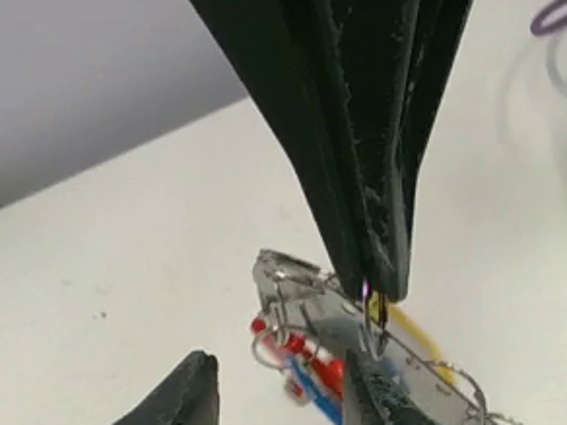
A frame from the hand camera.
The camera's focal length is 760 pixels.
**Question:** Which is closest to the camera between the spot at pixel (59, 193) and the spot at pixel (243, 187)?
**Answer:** spot at pixel (243, 187)

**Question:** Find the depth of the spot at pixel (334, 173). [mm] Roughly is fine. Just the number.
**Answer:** 147

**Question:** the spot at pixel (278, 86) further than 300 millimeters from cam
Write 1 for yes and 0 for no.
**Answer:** 0

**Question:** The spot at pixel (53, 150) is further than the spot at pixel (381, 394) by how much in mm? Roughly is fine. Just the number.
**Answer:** 795

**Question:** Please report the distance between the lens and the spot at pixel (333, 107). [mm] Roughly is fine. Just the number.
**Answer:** 140

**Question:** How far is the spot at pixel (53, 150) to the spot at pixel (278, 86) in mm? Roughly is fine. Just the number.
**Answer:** 822

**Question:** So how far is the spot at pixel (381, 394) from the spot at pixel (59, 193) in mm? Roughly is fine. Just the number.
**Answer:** 777

